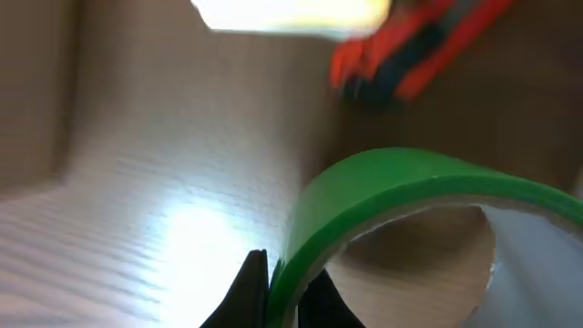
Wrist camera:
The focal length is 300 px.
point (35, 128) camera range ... 6.0 inches.
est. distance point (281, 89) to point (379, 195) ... 3.9 inches.
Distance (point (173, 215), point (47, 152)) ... 2.9 inches.
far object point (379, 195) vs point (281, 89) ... Point (281, 89).
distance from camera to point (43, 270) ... 6.3 inches.
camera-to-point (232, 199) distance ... 6.0 inches.
